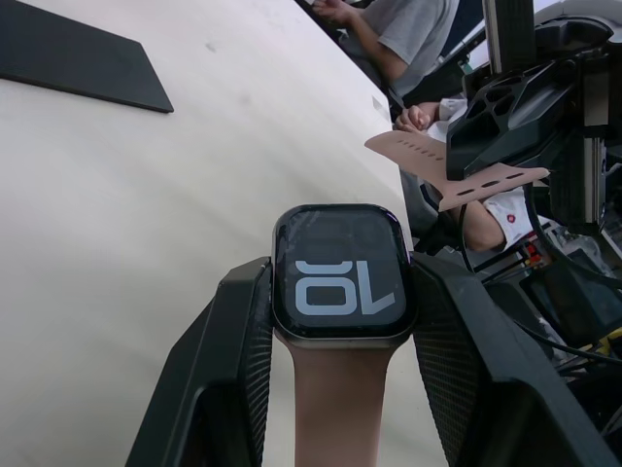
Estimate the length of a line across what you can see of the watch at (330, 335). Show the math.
Real size ≈ 2.9 cm
Edges: (279, 335), (409, 335)
Size in pixels = 409 - 279 = 130 px
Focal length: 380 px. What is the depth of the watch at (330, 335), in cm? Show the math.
Depth = focal length * real size / size in pixels = 380 * 2.9 / 130 = 8.5 cm
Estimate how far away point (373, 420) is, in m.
0.091
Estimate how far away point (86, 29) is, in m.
0.220
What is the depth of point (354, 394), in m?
0.090
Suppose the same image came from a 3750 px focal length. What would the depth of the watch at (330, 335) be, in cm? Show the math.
Depth = focal length * real size / size in pixels = 3750 * 2.9 / 130 = 83.7 cm
